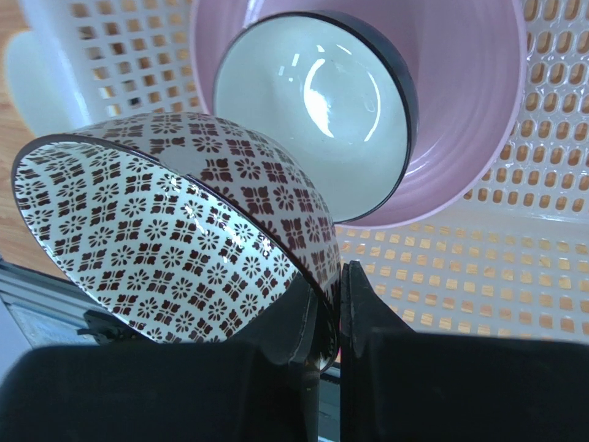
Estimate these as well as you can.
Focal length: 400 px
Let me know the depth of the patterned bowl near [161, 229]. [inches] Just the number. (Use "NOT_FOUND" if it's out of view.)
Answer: 6.9
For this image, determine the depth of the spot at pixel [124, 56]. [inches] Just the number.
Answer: 9.3
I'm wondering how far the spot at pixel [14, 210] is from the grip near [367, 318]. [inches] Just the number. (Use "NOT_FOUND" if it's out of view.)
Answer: 23.0
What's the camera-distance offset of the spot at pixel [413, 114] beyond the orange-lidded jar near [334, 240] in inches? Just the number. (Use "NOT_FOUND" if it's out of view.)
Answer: NOT_FOUND
